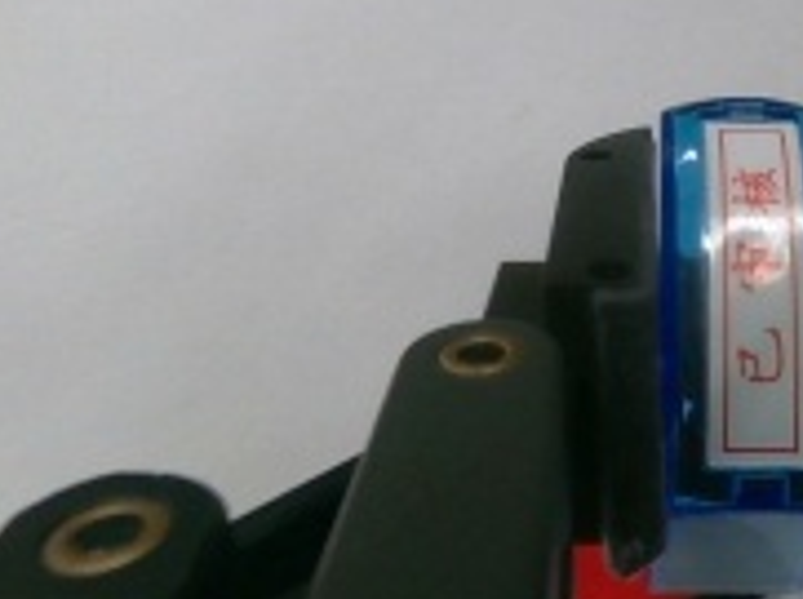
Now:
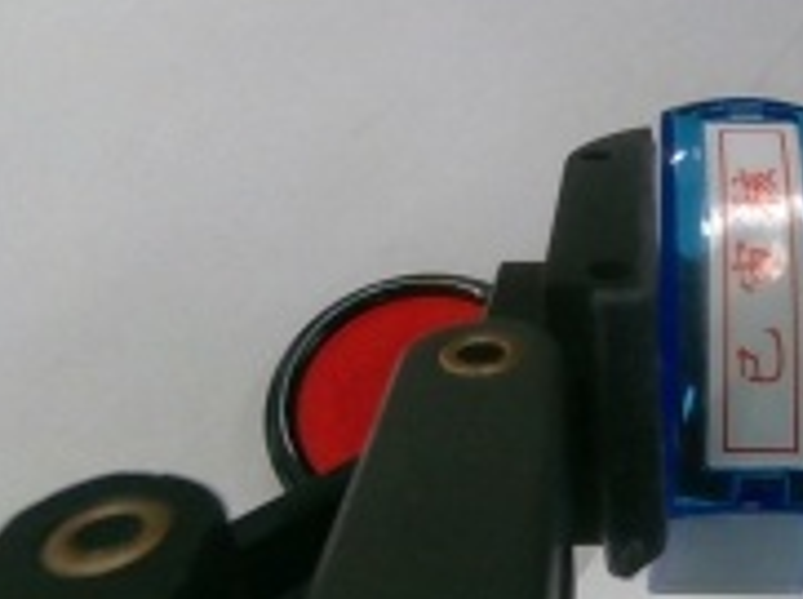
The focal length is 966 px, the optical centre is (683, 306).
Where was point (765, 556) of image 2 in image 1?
on the gripper
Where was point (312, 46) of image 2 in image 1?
[463, 15]
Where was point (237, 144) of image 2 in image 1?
[382, 133]
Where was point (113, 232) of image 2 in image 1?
[244, 240]
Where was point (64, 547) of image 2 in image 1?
on the gripper
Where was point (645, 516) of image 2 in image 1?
on the gripper
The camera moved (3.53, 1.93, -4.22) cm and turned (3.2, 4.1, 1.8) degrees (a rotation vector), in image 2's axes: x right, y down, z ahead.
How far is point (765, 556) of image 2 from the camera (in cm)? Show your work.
Same point in image 1: it moves with the camera, so can't triangulate
Depth ≈ 10.9 cm
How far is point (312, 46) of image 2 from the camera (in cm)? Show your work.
Same point in image 1: (463, 15)
Lens distortion: small
With the camera's turn undone = (463, 15) rotated by (-3.2, -4.1, -1.8) degrees = (385, 76)
Shift in x = 385 - 312 = 73 px
Pixels from centre = 385 - 683 = -298 px
Depth = (focal length × move right - pixels from centre × move ahead) / shift = (966 × 3.53 - (-298) × (-4.22)) / 73 = (3409.98 - 1257.56) / 73 = 2152.42 / 73 = 29.5 cm
